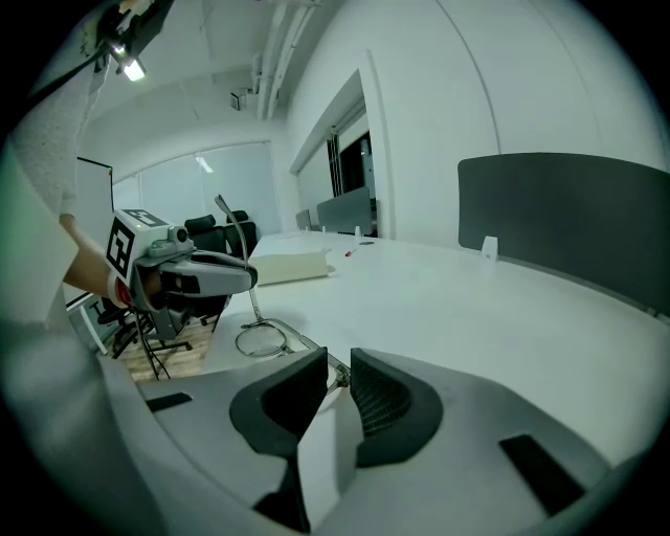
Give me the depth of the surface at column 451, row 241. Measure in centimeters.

51.3 centimetres or so.

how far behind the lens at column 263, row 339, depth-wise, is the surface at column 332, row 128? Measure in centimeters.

The gap is 107.1 centimetres.

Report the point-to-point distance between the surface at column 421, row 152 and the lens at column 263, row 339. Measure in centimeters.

~77.4 centimetres

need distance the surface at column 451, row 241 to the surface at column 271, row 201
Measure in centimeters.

272.8 centimetres or so.

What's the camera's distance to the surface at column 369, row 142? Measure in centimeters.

103.3 centimetres from the camera.

